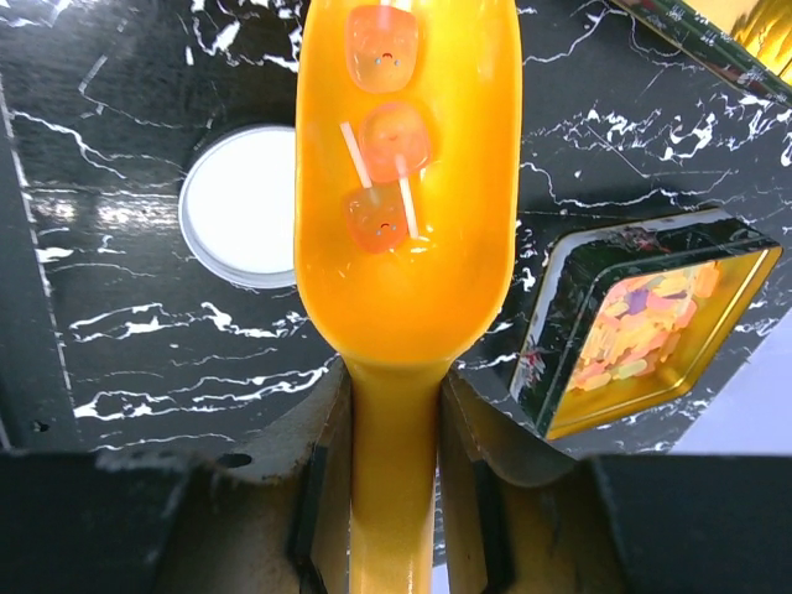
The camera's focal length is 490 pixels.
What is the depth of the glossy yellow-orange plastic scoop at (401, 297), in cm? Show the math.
Physical size: about 5.0 cm
Endpoints: (302, 297), (504, 297)
Size in the image = 504 - 302 = 202 px
Depth = focal length * physical size / size in the image = 490 * 5.0 / 202 = 12.1 cm
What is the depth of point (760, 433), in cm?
59.5
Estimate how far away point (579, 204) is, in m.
0.322
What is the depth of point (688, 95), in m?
0.300
